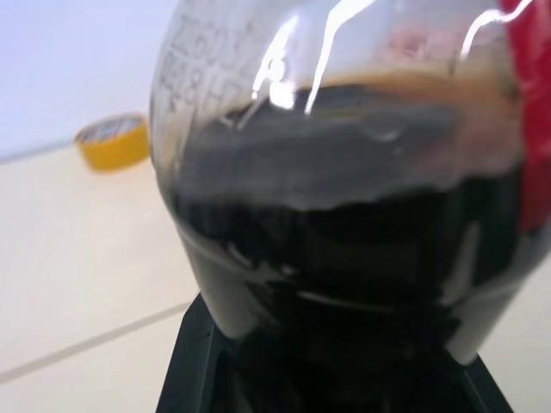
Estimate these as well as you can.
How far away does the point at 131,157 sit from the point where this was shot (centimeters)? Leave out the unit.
38.6
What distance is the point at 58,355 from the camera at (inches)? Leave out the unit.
8.1
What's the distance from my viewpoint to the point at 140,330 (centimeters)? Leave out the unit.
21.1
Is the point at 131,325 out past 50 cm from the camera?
No.
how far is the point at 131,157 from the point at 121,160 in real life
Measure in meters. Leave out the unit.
0.011
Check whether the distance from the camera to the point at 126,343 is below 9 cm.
No.
